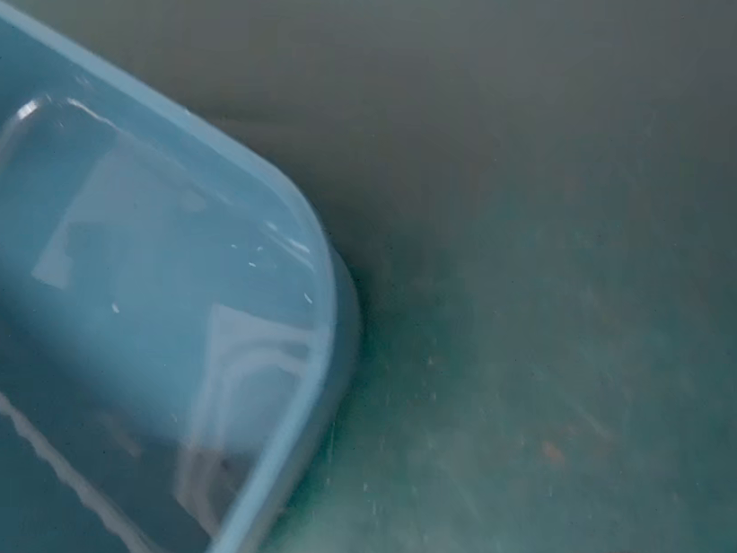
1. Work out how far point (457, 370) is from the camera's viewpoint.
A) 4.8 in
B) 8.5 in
B
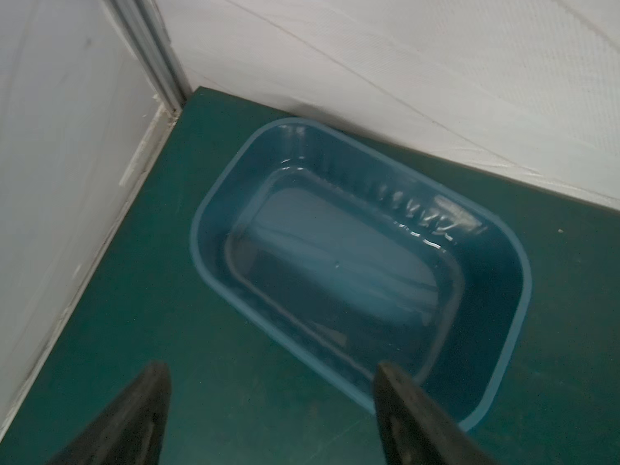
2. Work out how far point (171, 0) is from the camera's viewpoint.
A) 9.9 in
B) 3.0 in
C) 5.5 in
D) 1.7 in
A
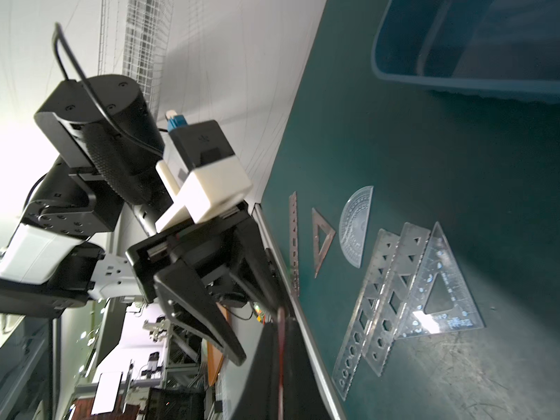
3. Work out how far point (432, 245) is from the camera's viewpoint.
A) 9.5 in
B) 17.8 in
A
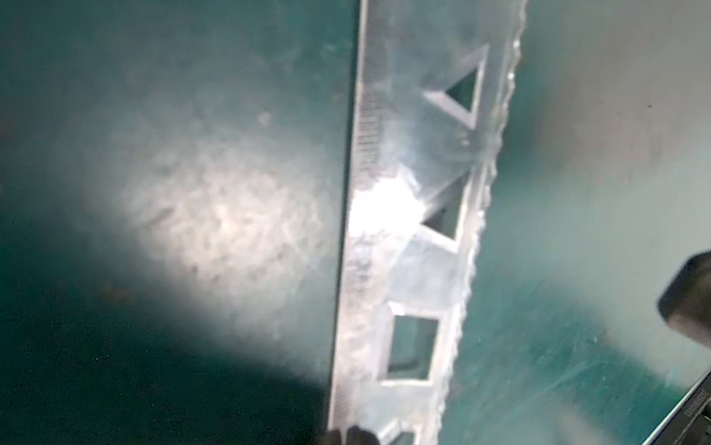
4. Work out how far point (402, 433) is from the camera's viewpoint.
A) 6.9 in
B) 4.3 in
B
